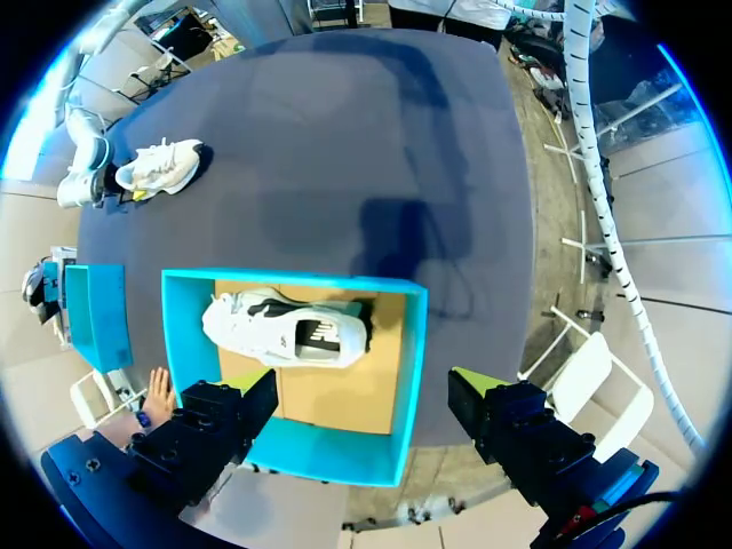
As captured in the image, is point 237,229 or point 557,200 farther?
point 557,200

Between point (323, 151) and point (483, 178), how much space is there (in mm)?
291

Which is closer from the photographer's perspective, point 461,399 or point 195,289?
point 461,399

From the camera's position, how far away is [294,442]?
346 millimetres

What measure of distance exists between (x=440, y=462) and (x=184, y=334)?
1.631 meters

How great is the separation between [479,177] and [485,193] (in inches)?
1.23

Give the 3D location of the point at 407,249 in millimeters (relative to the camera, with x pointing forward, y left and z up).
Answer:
(383, -70, 49)

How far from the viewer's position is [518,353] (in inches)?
14.83

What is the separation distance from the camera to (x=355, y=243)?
0.389 m

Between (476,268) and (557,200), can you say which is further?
(557,200)

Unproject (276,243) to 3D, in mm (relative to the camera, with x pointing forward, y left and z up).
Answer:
(399, 153, 64)

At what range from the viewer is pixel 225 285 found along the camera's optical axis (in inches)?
15.89

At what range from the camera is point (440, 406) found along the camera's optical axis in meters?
0.391

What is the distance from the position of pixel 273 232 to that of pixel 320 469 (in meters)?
0.403

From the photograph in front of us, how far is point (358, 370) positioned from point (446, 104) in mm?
528

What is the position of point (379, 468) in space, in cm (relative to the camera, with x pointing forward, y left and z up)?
(29.6, -2.3, -29.6)

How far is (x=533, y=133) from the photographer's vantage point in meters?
1.040

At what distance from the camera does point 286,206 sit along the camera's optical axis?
0.395 m

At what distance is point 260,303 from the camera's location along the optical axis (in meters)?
0.347

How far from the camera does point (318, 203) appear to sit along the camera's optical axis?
0.390 m

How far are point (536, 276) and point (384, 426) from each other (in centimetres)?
119.6

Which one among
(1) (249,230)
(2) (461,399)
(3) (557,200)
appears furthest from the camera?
(3) (557,200)

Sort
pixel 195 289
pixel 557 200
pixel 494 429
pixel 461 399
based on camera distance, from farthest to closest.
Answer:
pixel 557 200 > pixel 195 289 > pixel 461 399 > pixel 494 429
